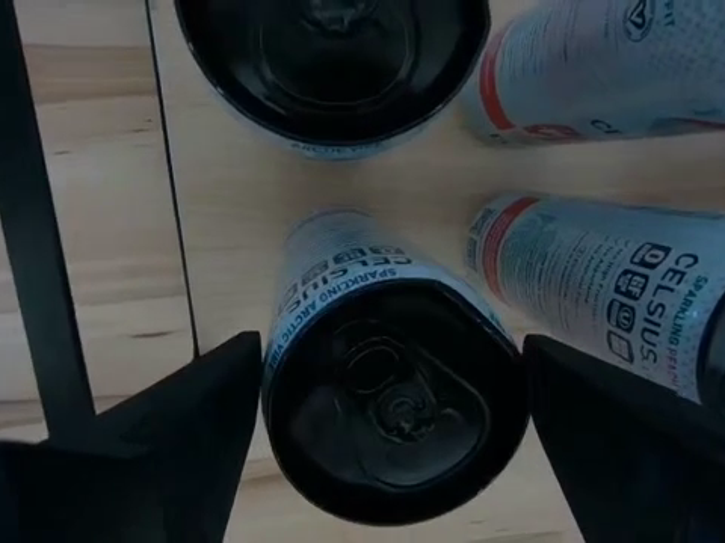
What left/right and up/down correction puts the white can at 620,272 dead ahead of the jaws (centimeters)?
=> Translate 6.3 centimetres right and 1.0 centimetres up.
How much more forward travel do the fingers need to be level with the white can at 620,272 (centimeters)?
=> About 3.3 centimetres, forward only.
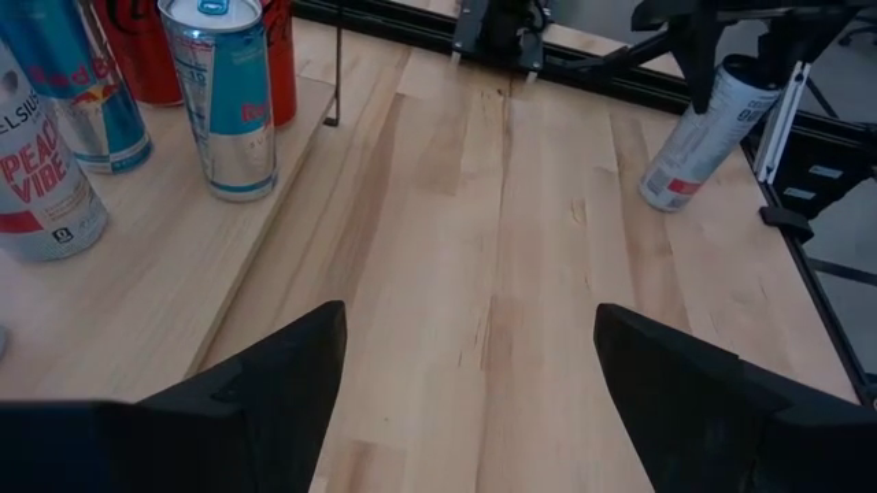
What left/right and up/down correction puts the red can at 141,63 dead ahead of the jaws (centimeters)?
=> Translate 24.4 centimetres left and 7.6 centimetres up.
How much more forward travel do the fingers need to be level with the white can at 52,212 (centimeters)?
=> About 14.6 centimetres, forward only.
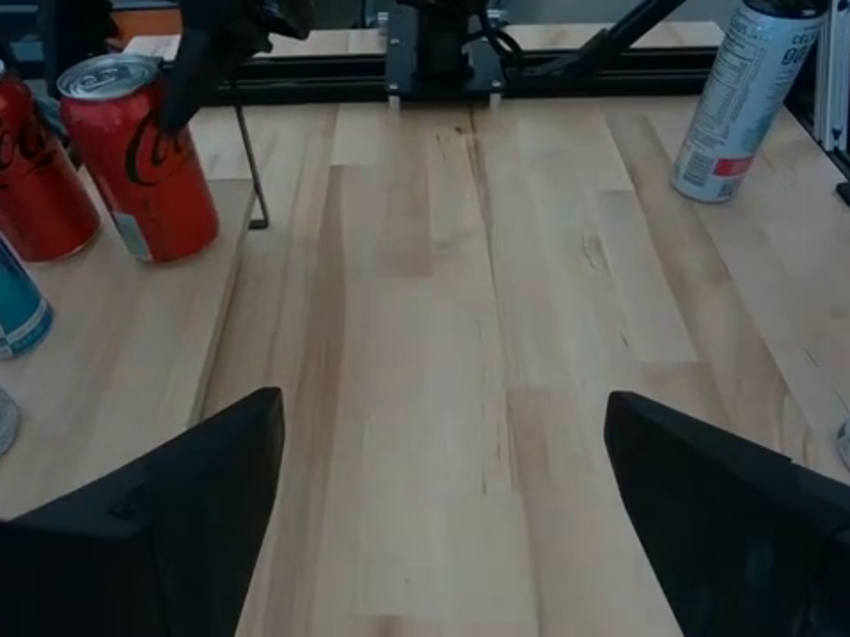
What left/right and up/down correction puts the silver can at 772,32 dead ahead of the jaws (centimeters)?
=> Translate 24.0 centimetres right and 11.0 centimetres up.
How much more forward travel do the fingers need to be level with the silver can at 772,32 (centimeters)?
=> About 34.2 centimetres, forward only.
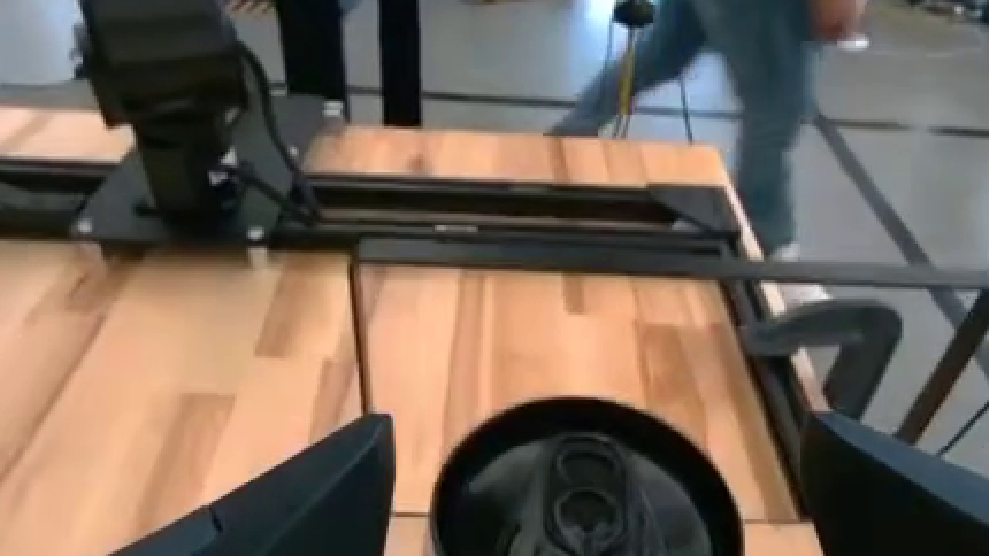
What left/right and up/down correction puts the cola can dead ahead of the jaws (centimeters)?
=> Translate 0.2 centimetres left and 2.4 centimetres down.
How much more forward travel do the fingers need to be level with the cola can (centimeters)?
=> About 1.3 centimetres, forward only.
